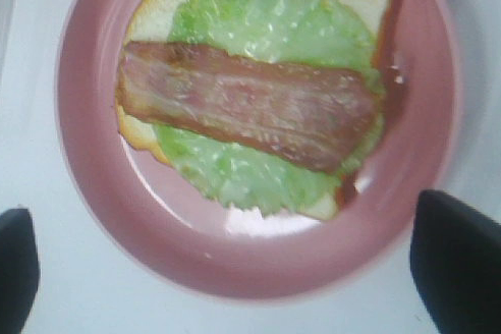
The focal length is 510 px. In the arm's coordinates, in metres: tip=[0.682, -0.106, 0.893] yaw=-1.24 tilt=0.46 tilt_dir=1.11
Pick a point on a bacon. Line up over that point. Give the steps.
Bacon: pixel (303, 114)
Where the gripper would land: (294, 162)
Offset right in the image ≈ 0.004 m
Offset up in the image ≈ 0.022 m
Image right, in the arm's axes = (cos(yaw), sin(yaw)) = (cos(-1.24), sin(-1.24)) = (0.325, -0.946)
Image up, in the arm's axes = (-sin(yaw), cos(yaw)) = (0.946, 0.325)
Move = offset right · image right + offset up · image up = 0.004 · (0.325, -0.946) + 0.022 · (0.946, 0.325) = (0.022, 0.003) m
Target = tip + move = (0.682, -0.106) + (0.022, 0.003) = (0.704, -0.103) m
Distance to move = √(0.022² + 0.003²) = 0.022 m
Lined up before moving (within 0.02 m)? 0.022 ≥ 0.02, so no
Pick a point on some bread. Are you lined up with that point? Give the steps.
Bread: pixel (150, 24)
Where the gripper would land: (294, 162)
Offset right in the image ≈ -0.077 m
Offset up in the image ≈ 0.065 m
Image right, in the arm's axes = (cos(yaw), sin(yaw)) = (cos(-1.24), sin(-1.24)) = (0.325, -0.946)
Image up, in the arm's axes = (-sin(yaw), cos(yaw)) = (0.946, 0.325)
Move = offset right · image right + offset up · image up = -0.077 · (0.325, -0.946) + 0.065 · (0.946, 0.325) = (0.036, 0.094) m
Target = tip + move = (0.682, -0.106) + (0.036, 0.094) = (0.718, -0.012) m
Distance to move = √(0.036² + 0.094²) = 0.101 m
Lined up (within 0.02 m)? 0.101 ≥ 0.02, so no
